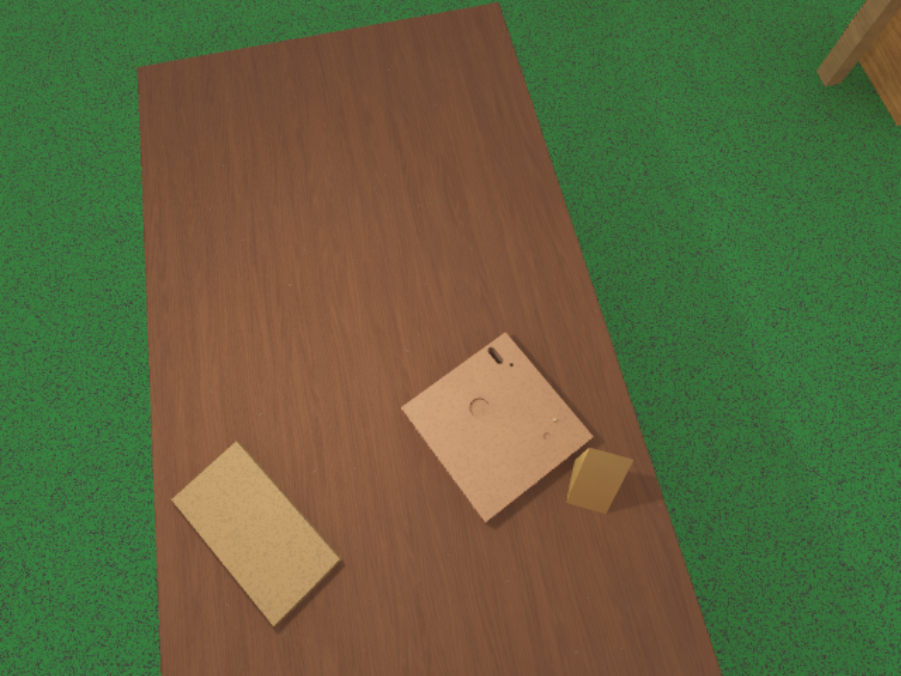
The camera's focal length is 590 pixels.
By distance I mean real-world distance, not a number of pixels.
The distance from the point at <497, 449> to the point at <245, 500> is 381 mm.
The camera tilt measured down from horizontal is 70°.
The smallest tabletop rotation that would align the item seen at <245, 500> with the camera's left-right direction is 45°.
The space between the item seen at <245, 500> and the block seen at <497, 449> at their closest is 197 mm.
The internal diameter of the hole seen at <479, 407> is 31 mm.
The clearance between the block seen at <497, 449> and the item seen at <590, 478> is 9 mm.
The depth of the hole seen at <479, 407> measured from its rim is 8 mm.
